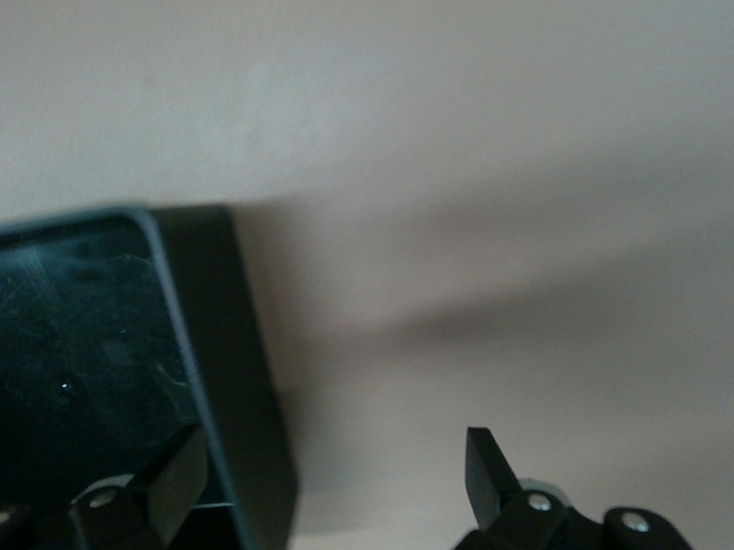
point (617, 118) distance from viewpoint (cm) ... 24.1
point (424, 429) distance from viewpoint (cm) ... 29.4
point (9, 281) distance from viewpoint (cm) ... 28.0
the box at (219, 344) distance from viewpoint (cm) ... 21.7
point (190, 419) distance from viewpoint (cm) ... 29.1
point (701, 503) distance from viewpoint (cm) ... 28.7
